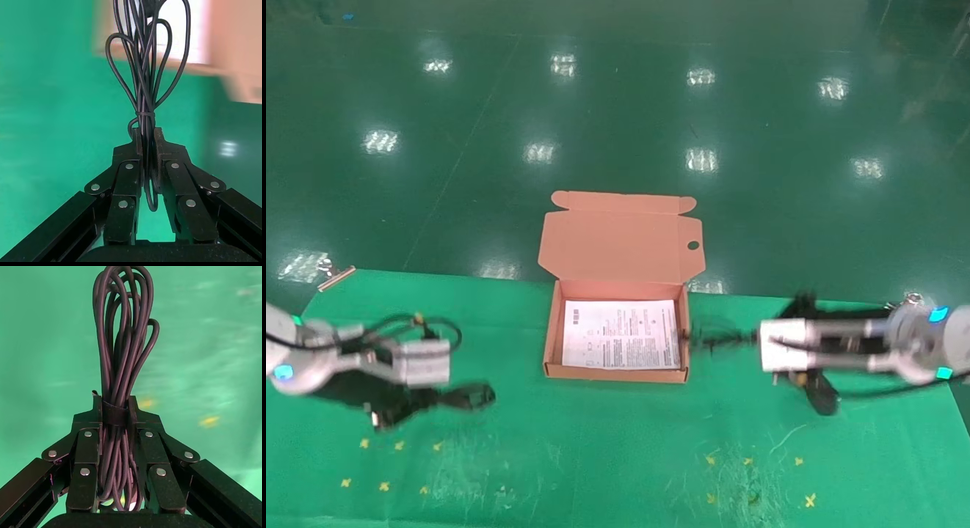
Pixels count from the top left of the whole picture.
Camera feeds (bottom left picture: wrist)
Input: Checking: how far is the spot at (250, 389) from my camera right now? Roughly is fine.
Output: 10 inches.
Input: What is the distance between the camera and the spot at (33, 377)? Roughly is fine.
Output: 10 inches.
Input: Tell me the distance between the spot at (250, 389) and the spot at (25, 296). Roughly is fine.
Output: 10 inches.
